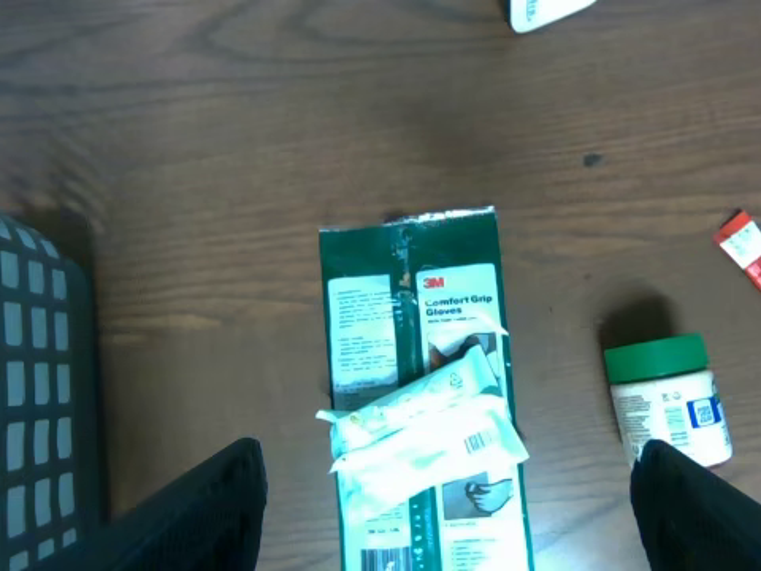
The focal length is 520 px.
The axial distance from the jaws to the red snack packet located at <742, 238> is 301 millimetres.
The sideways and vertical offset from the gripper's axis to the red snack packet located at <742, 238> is 230 millimetres right and 69 millimetres down.
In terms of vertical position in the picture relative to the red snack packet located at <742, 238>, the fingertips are further down.
